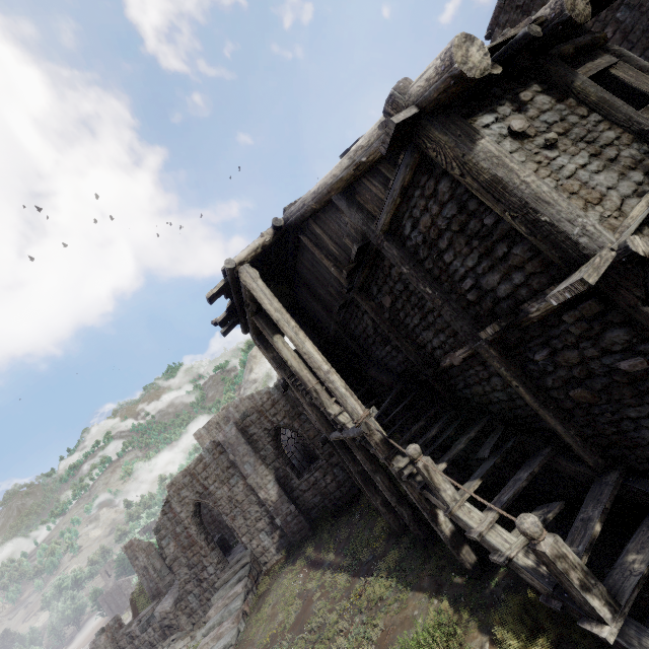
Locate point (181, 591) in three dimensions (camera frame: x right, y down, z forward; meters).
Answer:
(-8.32, 15.49, 18.81)

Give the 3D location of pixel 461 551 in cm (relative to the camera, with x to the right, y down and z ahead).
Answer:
(290, 479, 686)

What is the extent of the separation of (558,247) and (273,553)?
67.0ft

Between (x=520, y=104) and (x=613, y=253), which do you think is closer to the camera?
(x=613, y=253)

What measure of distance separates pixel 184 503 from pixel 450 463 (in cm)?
1675

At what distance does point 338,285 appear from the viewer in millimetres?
9570

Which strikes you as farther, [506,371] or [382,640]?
[382,640]

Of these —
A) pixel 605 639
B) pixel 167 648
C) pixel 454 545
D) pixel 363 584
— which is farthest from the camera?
pixel 167 648

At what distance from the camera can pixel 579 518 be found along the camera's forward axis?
4.99m

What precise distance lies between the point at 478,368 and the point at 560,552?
3.15 metres

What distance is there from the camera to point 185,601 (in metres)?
18.7

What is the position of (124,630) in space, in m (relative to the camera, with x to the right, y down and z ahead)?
(-11.99, 18.30, 19.42)

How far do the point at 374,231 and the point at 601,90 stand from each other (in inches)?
155

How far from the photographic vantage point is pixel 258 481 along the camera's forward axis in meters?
18.2

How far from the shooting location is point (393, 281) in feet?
23.8

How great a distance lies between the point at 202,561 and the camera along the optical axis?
18.8 m

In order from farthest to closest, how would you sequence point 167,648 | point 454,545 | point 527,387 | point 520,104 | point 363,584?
point 167,648
point 363,584
point 454,545
point 527,387
point 520,104

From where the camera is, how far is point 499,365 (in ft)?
18.7

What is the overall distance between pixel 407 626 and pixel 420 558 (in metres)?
1.82

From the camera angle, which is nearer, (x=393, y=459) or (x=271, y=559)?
(x=393, y=459)

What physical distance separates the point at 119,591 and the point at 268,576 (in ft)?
247

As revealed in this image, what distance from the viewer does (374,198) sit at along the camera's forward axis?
6.23 m

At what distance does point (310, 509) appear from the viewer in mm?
17828
